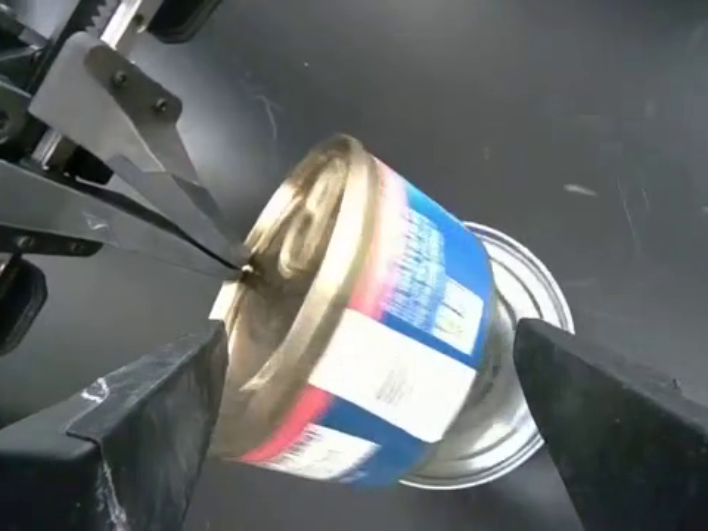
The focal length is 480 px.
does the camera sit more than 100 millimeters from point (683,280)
yes

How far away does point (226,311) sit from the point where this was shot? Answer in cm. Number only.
15.0

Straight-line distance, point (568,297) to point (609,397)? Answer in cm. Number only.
9.7

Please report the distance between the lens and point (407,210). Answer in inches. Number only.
4.4

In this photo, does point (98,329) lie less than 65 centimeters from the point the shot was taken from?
yes

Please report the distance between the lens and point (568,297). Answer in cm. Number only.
16.8

